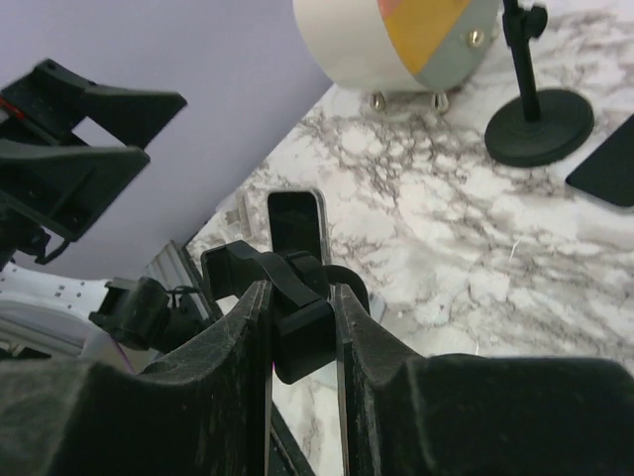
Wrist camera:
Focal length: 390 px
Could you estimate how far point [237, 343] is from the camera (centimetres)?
roughly 8.6 centimetres
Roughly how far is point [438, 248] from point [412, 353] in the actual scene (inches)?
roughly 15.0 inches
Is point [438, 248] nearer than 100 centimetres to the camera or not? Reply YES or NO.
YES
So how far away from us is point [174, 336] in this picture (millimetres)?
roughly 559 millimetres
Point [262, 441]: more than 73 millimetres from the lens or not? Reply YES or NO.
YES
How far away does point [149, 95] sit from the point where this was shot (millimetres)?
roughly 321 millimetres
